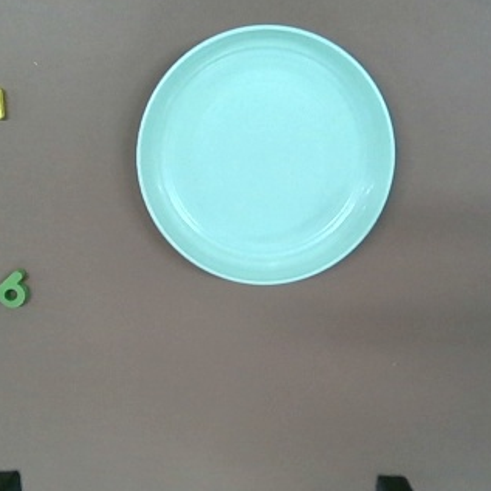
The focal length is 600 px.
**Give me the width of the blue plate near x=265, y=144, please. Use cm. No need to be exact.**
20

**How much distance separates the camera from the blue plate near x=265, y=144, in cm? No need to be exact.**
48

